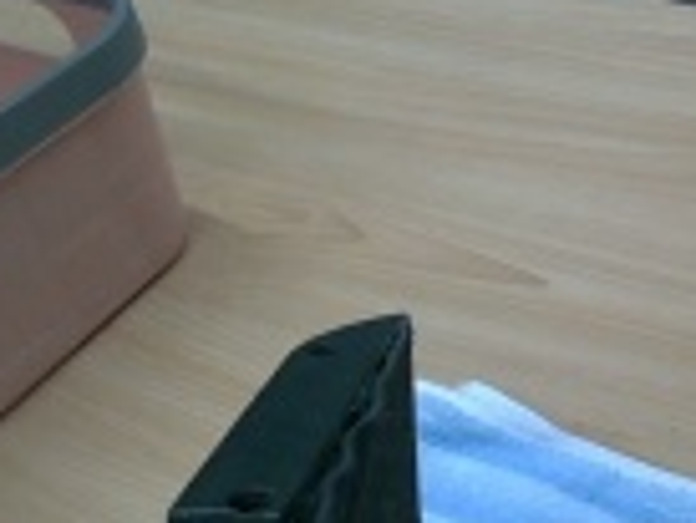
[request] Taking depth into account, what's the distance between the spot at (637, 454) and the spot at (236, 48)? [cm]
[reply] About 29.3 centimetres
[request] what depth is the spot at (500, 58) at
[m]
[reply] About 0.467 metres
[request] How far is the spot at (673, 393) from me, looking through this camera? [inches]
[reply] About 12.1 inches
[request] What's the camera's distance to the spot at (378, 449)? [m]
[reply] About 0.086 metres
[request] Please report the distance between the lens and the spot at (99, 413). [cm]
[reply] About 35.7 centimetres
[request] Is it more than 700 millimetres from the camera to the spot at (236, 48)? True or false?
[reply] False
